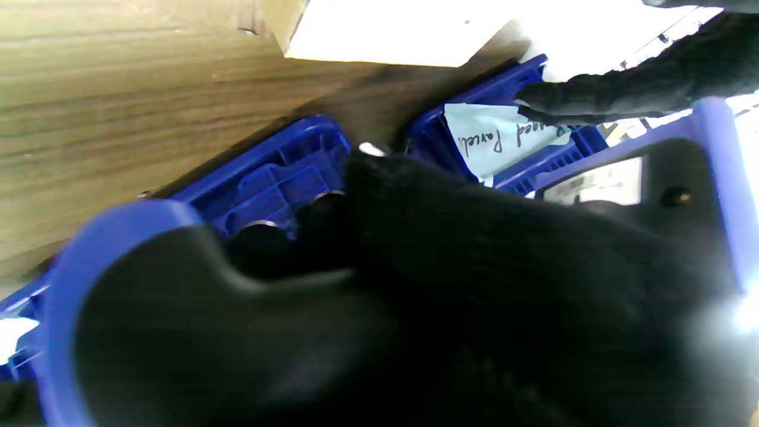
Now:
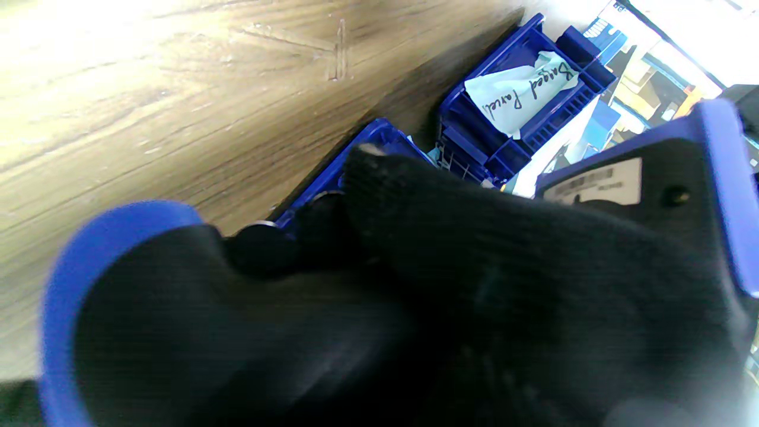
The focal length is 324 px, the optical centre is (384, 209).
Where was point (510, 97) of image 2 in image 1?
[491, 137]
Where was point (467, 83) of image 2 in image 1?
[448, 107]
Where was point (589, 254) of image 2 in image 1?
on the gripper
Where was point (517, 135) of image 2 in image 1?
[489, 182]
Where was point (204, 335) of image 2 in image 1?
on the gripper
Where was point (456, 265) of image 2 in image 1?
on the gripper
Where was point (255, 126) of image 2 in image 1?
[80, 59]
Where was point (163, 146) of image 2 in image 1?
out of view
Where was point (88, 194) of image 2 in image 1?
out of view
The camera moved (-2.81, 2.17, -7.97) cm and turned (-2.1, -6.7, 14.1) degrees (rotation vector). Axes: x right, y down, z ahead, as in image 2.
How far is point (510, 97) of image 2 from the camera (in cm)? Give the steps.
Same point in image 1: (491, 137)
Lens distortion: small
With the camera's turn undone = (491, 137) rotated by (2.1, 6.7, -14.1) degrees = (512, 91)
Parallax in y = 91 − 97 = -6 px, too small to triangulate
Estimated depth ≈ 42.0 cm
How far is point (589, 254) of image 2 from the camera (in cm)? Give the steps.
Same point in image 1: it moves with the camera, so can't triangulate
Estimated depth ≈ 6.7 cm
